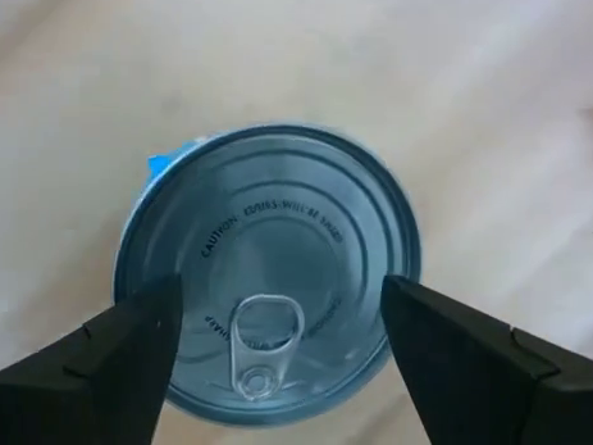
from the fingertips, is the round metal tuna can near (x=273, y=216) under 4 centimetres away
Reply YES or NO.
YES.
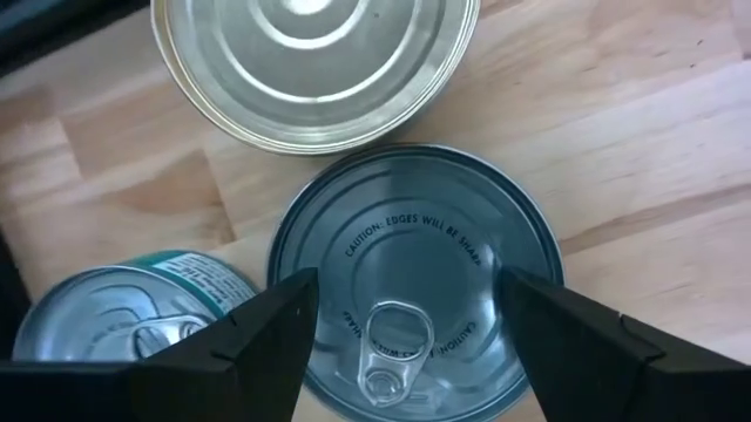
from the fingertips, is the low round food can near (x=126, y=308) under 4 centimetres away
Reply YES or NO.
NO.
